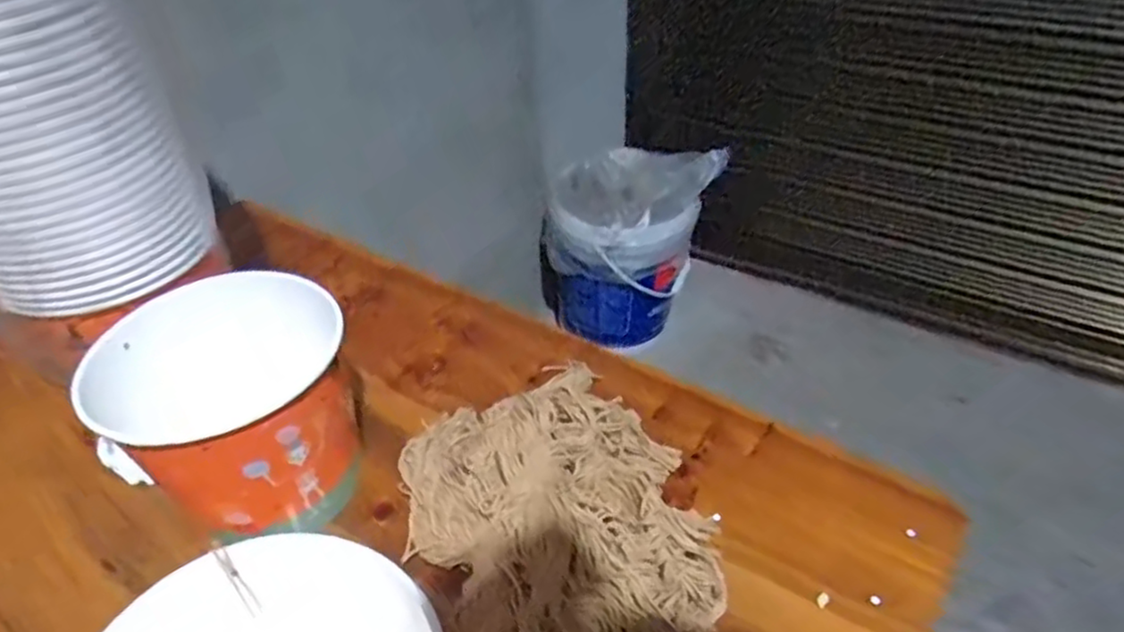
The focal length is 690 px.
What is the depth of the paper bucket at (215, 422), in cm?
48.8
